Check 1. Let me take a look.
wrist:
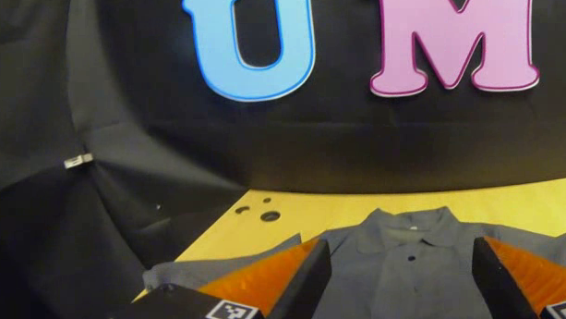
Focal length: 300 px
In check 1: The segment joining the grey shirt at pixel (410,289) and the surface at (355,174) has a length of 37 cm.
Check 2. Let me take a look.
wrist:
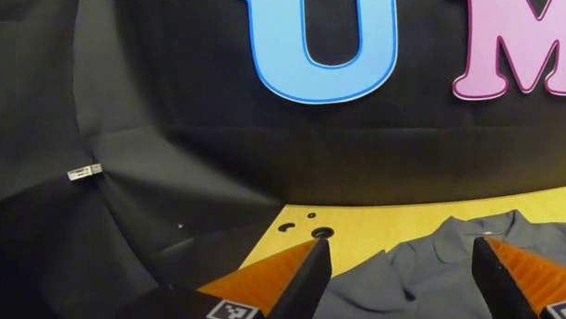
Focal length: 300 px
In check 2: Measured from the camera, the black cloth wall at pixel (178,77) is 65 cm away.
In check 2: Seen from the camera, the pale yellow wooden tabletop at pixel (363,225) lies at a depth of 65 cm.
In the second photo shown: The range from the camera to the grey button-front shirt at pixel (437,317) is 34 cm.
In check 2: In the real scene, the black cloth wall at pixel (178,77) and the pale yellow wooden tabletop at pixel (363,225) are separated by 57 cm, point to point.
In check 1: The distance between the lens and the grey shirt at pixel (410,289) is 40 cm.
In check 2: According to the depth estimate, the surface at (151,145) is 71 cm from the camera.
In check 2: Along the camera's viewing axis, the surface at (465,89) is 46 cm out.
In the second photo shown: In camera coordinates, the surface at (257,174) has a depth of 74 cm.
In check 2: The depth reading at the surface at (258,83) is 59 cm.
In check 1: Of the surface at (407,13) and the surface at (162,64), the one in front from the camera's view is the surface at (407,13).
